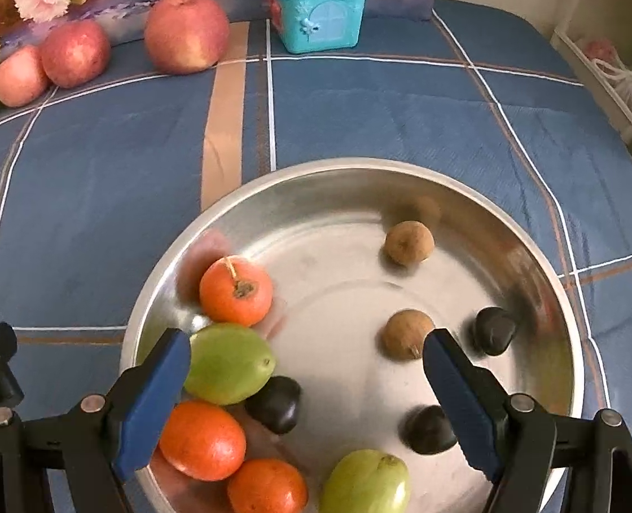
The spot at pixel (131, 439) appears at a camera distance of 6.2 cm.
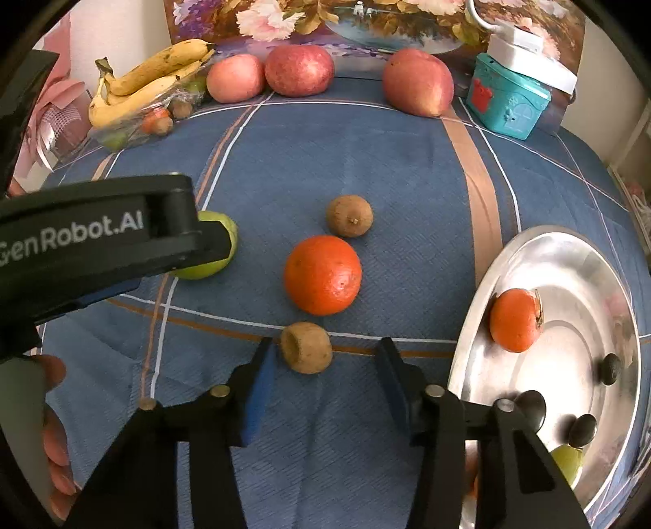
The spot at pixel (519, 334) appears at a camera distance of 9.6 cm.
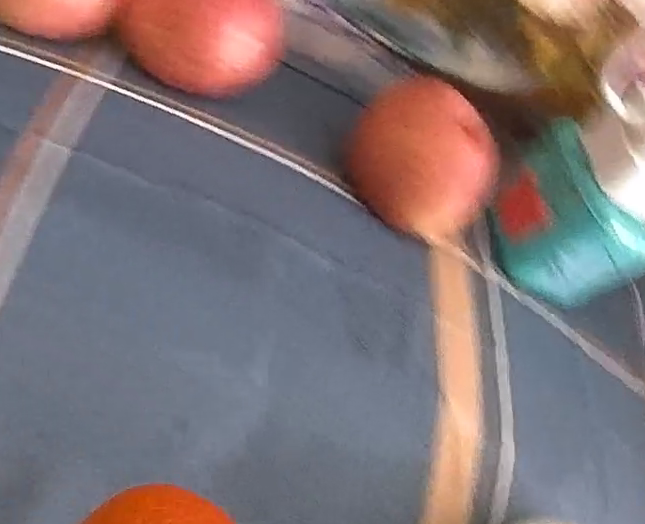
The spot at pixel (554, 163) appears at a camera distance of 33.7 cm.
